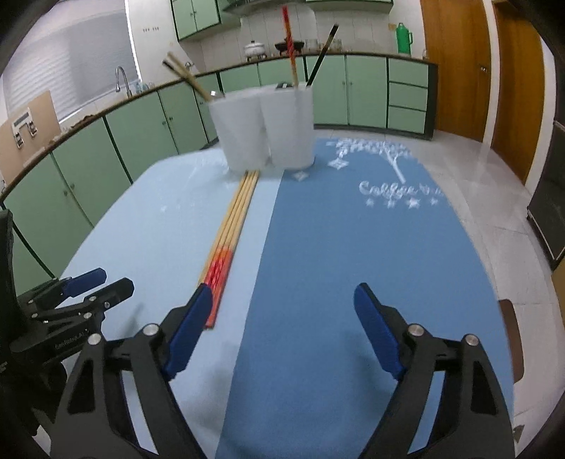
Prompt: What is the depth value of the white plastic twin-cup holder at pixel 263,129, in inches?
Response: 11.2

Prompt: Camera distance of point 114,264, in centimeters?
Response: 21.8

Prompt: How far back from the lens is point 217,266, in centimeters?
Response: 19.2

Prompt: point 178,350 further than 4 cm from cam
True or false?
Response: True

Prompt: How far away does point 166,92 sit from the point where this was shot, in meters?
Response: 1.268

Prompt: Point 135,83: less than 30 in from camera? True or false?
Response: False

